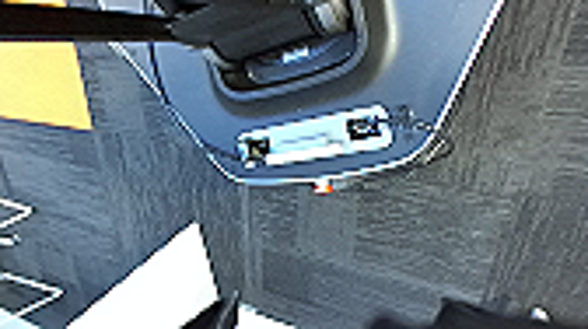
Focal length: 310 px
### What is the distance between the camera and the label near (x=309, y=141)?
41.0 centimeters.

